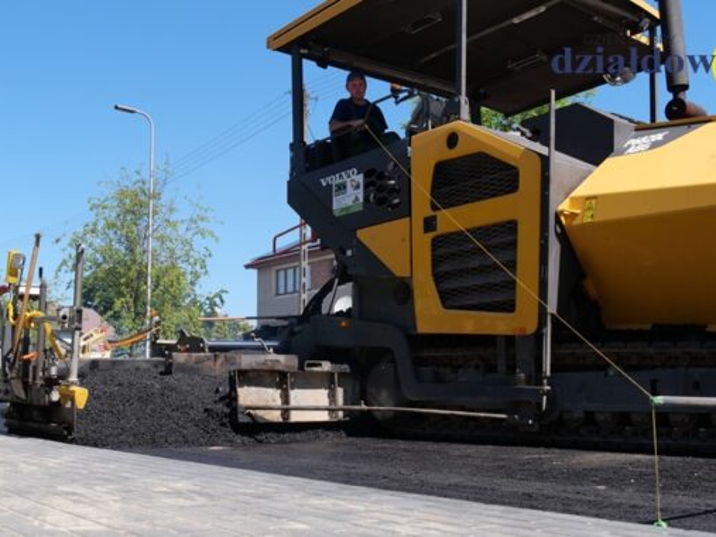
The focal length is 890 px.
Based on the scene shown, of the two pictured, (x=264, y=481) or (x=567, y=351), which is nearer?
(x=264, y=481)

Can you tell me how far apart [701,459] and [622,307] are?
3.73ft

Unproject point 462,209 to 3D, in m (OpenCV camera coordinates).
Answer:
(0.76, -0.43, 6.53)

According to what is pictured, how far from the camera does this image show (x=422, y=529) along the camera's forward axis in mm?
3212

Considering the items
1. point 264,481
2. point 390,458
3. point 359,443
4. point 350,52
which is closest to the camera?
point 264,481

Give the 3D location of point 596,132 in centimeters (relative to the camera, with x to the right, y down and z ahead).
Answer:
(164, -94, 625)

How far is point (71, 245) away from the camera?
30.6m

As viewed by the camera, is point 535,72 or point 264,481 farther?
point 535,72

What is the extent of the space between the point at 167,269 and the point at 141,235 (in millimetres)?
1389

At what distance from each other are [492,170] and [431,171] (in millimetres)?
535

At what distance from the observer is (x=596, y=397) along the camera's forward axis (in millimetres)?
6019

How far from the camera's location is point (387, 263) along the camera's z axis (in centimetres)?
713

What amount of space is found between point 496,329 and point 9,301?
15.0 ft

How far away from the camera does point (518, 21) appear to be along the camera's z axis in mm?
7708

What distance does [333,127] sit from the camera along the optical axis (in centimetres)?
789

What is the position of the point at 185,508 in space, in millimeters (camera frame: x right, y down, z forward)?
(-706, 982, 3618)

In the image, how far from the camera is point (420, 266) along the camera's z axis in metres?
6.85

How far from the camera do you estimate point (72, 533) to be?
3.05 m

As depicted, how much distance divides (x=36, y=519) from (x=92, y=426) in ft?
11.1

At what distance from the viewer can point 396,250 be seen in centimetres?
705

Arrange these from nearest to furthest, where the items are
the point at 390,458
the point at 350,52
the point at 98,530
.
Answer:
1. the point at 98,530
2. the point at 390,458
3. the point at 350,52

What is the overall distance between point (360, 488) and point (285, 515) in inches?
36.1

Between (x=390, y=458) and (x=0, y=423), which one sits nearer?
(x=390, y=458)
